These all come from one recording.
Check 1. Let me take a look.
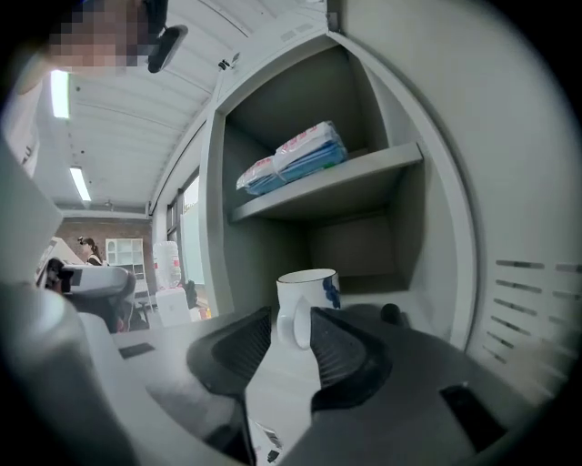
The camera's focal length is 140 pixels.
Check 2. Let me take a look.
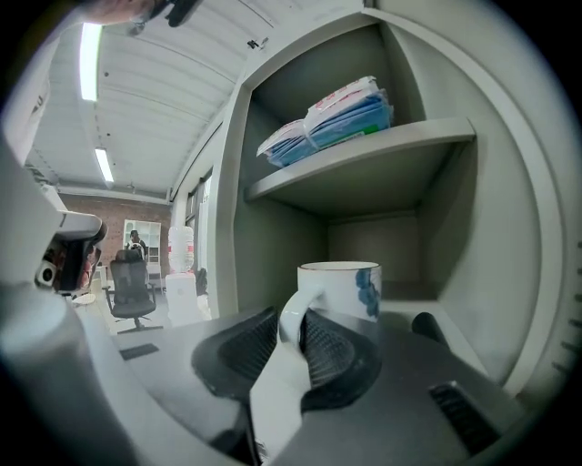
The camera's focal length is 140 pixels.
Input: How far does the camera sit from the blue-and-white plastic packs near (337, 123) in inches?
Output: 3.8 inches.
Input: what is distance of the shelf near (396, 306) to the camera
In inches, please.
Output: 7.5 inches.
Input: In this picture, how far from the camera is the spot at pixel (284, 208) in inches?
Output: 11.2 inches.
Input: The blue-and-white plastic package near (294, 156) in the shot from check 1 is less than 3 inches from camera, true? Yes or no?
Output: No.
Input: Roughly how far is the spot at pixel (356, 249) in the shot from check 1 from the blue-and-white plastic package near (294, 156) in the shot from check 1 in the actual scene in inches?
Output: 15.7 inches.
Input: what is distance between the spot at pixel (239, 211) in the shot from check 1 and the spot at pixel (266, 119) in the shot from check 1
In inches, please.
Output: 9.0 inches.
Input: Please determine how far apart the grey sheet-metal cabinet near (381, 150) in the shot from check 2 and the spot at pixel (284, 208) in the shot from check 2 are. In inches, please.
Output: 8.3 inches.
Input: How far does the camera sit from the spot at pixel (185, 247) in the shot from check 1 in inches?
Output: 83.1 inches.
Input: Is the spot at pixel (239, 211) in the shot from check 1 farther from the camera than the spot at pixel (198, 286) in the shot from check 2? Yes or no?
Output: No.
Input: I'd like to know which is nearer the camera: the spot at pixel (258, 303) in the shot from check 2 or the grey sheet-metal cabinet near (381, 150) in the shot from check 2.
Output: The grey sheet-metal cabinet near (381, 150) in the shot from check 2.
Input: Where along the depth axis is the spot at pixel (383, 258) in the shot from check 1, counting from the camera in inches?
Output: 15.4 inches.
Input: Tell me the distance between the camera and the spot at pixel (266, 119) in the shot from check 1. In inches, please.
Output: 10.0 inches.
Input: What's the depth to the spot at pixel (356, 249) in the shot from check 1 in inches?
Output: 17.2 inches.
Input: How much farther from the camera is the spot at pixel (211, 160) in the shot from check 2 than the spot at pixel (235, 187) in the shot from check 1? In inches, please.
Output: 68.0 inches.
